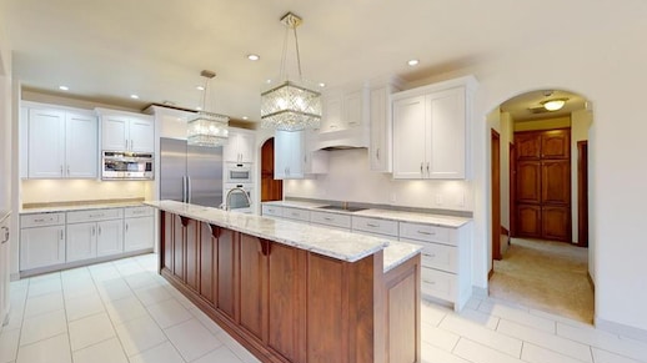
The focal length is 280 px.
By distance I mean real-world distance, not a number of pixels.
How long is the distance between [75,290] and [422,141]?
4639 millimetres

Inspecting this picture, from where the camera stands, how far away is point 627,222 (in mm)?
2678

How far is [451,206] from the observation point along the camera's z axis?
143 inches

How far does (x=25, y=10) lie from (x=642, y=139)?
528 cm

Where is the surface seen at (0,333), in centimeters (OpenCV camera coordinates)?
(-278, 131, 233)

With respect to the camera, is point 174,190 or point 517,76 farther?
point 174,190

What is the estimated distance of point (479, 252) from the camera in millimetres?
3492

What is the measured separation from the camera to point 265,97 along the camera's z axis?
98.3 inches

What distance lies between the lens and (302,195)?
5381mm

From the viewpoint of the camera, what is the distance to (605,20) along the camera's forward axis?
8.28 feet

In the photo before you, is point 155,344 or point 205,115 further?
point 205,115

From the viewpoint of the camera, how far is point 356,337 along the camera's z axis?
5.17 ft

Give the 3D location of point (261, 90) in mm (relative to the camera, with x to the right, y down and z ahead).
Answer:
(-973, -1417, 4302)

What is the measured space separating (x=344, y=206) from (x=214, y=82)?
2714mm

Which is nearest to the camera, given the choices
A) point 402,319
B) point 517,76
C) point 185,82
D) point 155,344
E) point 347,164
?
point 402,319

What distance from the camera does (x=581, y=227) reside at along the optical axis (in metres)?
5.94

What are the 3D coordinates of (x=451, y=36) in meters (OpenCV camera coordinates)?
(1.21, -1.39, 2.74)

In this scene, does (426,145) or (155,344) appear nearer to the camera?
(155,344)

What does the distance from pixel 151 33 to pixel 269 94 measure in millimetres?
1273

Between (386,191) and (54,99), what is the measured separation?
18.0 ft

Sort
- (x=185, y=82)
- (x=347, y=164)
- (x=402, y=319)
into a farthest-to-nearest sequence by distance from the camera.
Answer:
(x=347, y=164) → (x=185, y=82) → (x=402, y=319)

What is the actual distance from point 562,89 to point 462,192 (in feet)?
4.65

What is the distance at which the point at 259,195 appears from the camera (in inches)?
262
